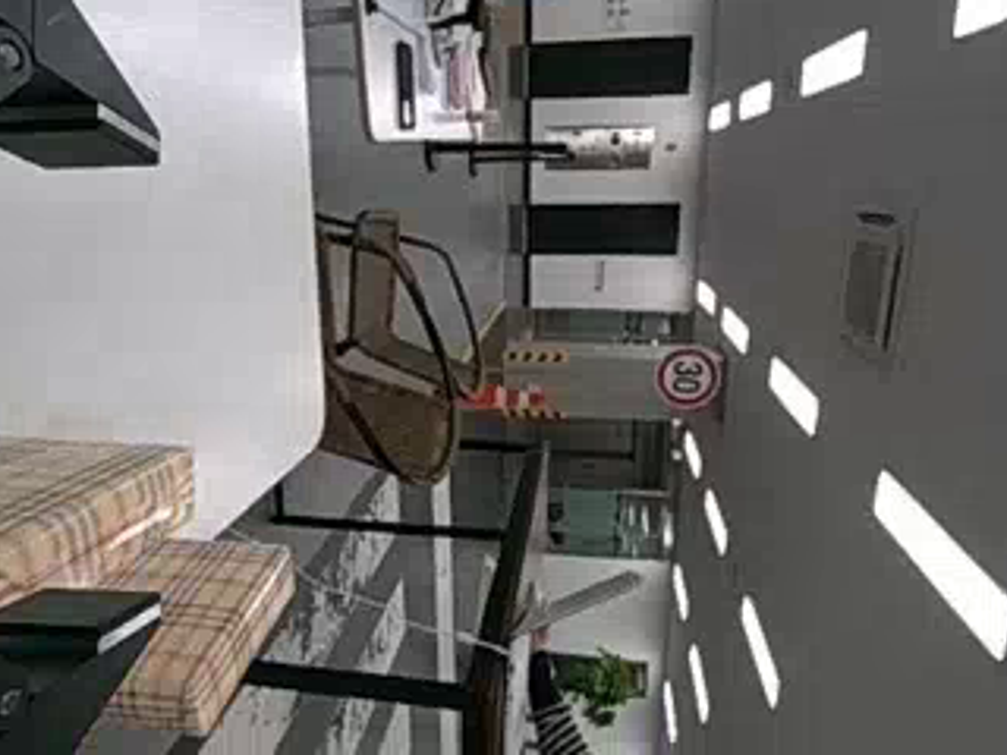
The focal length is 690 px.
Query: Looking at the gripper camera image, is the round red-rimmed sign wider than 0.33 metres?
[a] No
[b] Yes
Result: [b] Yes
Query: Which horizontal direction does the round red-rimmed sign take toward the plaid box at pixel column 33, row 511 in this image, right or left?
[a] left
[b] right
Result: [a] left
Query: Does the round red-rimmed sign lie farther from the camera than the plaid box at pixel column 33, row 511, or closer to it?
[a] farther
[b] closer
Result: [a] farther
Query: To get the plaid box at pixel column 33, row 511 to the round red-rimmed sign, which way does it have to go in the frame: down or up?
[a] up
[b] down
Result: [a] up
